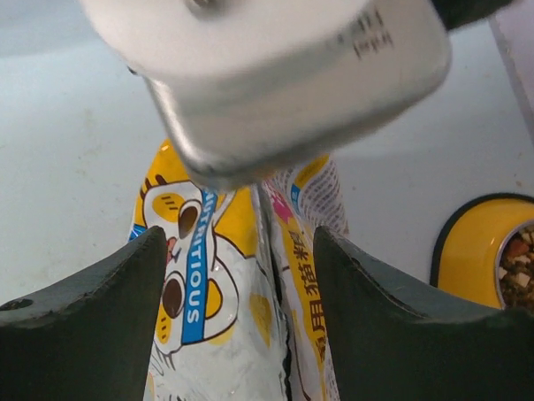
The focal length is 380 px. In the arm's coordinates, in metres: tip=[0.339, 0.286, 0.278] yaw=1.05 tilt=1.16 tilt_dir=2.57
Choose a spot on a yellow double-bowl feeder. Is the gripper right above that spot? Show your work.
Yellow double-bowl feeder: pixel (511, 241)
Going straight down, the gripper lands at: (230, 247)
Offset right in the image: about 0.329 m
Offset up in the image: about 0.031 m
Image right, in the arm's axes = (cos(yaw), sin(yaw)) = (cos(1.05), sin(1.05)) = (0.498, 0.867)
Image up, in the arm's axes = (-sin(yaw), cos(yaw)) = (-0.867, 0.498)
Move = offset right * image right + offset up * image up = 0.329 * (0.498, 0.867) + 0.031 * (-0.867, 0.498) = (0.137, 0.301) m
Goal = tip + move = (0.339, 0.286) + (0.137, 0.301) = (0.476, 0.587) m
Distance to move = sqrt(0.137^2 + 0.301^2) = 0.331 m
Lined up (within 0.02 m)? 0.331 >= 0.02, so no
